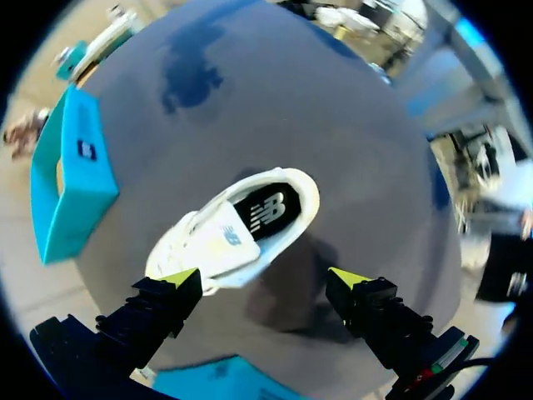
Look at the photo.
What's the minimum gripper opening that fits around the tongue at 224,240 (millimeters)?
About 56 millimeters.
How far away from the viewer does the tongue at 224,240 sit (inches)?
About 6.7 inches.
